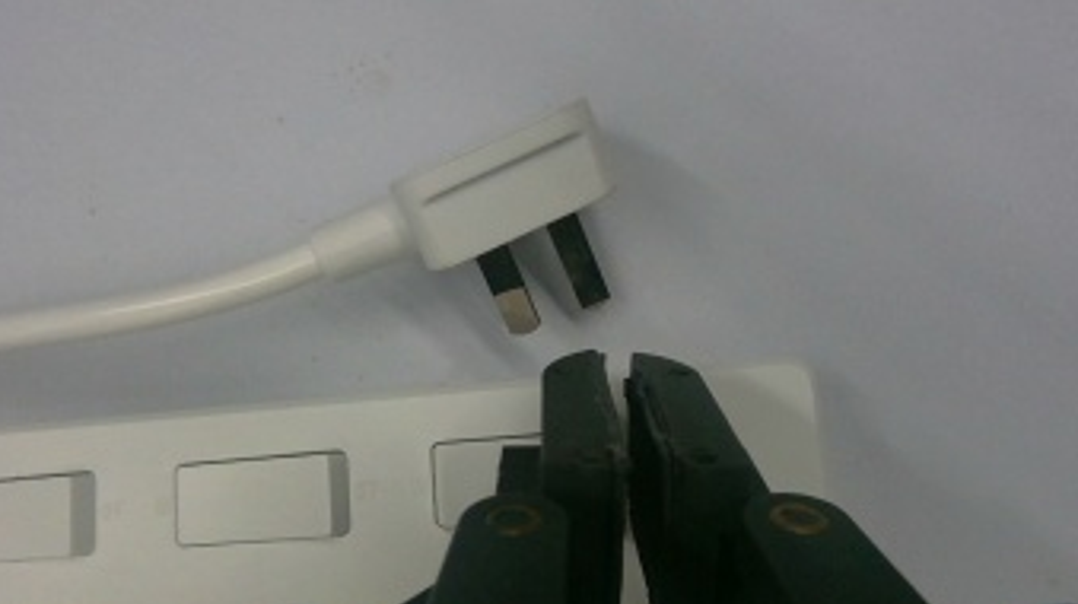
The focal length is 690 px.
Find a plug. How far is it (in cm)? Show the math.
Location: (510, 189)
Edges: (435, 269), (606, 194)
Span in pixels = sqrt((606 - 435)^2 + (269 - 194)^2) = 187 px
Physical span ≈ 3.0 cm
Depth = focal length * physical span / span in pixels = 690 * 3.0 / 187 = 11.1 cm
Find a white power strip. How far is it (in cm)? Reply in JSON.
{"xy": [84, 554], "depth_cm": 11.5}
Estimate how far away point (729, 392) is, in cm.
11.0
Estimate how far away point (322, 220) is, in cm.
14.4
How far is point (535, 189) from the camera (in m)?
0.11
